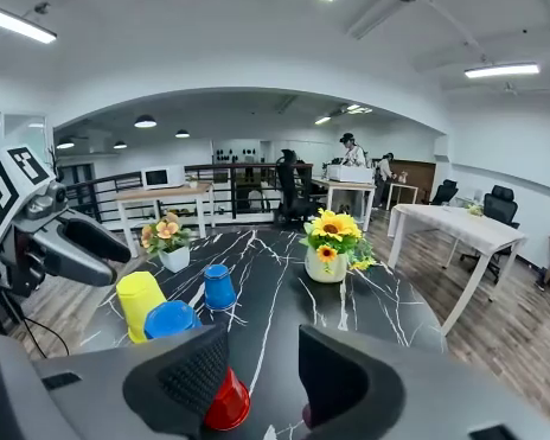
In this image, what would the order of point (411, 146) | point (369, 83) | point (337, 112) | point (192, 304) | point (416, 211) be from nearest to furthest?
point (192, 304), point (416, 211), point (369, 83), point (411, 146), point (337, 112)

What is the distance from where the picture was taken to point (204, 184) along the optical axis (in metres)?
2.198

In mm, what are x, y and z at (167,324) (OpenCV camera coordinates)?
(-92, 89, 123)

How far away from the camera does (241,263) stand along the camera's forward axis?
511mm

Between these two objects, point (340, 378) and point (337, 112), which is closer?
point (340, 378)

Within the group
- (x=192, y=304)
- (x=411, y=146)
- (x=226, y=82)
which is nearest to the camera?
(x=192, y=304)

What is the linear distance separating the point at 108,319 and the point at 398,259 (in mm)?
2664

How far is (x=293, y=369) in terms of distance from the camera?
0.222 metres

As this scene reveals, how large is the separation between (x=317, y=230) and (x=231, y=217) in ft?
9.673

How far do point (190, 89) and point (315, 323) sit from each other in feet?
10.316

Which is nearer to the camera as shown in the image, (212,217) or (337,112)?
(212,217)

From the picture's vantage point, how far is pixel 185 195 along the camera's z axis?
1.738 m

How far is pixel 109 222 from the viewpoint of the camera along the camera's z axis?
2794 mm

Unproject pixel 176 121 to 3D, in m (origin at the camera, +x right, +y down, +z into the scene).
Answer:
(-2.595, -2.694, 4.118)

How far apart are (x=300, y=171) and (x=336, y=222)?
9.056 ft

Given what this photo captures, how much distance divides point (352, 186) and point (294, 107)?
371.6cm

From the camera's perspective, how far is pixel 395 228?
1.399m

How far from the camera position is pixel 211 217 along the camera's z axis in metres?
2.922

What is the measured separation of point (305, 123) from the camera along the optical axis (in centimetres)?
519.6

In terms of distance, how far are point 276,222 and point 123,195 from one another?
85.64 inches

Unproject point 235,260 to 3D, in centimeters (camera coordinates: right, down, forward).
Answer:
(-12.2, 12.4, 53.0)

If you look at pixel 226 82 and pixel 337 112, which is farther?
pixel 337 112

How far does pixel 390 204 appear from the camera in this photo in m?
4.734
